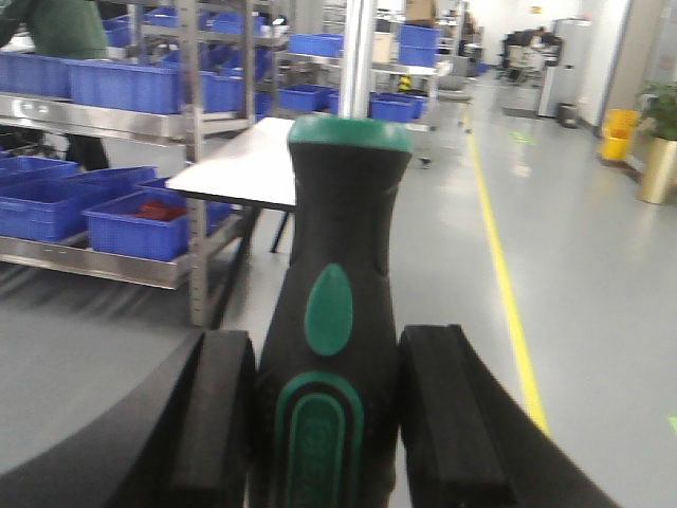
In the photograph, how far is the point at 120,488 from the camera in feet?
0.204

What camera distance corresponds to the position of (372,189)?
0.346 ft

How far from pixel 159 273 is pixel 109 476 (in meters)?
1.872

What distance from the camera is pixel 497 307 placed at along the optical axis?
94.92 inches

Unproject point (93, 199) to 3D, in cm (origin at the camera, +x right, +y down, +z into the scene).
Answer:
(-95.2, -13.2, 213.6)

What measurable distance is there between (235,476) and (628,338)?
2.572m

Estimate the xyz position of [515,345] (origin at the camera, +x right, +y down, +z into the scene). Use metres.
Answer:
(0.764, 0.463, 2.145)

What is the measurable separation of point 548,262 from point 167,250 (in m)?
2.073

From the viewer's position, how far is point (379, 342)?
10.2 cm

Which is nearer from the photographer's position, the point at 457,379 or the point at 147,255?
the point at 457,379

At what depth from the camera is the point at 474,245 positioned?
10.003 feet

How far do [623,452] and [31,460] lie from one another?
196.9 cm

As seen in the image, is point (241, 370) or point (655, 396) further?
point (655, 396)

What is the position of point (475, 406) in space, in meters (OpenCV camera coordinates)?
(0.024, 0.028, 0.085)

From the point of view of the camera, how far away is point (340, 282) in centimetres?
10.3

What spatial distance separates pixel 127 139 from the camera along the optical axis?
1.678 meters

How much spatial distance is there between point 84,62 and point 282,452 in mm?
1804

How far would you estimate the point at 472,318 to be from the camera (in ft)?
7.562

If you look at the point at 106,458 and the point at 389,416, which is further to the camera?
the point at 389,416

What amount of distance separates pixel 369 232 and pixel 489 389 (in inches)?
1.46

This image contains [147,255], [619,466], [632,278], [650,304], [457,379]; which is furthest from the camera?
[632,278]

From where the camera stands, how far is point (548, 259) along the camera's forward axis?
2930 millimetres

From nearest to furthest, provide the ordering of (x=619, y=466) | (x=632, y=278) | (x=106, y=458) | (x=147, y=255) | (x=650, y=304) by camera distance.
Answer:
(x=106, y=458) < (x=619, y=466) < (x=147, y=255) < (x=650, y=304) < (x=632, y=278)
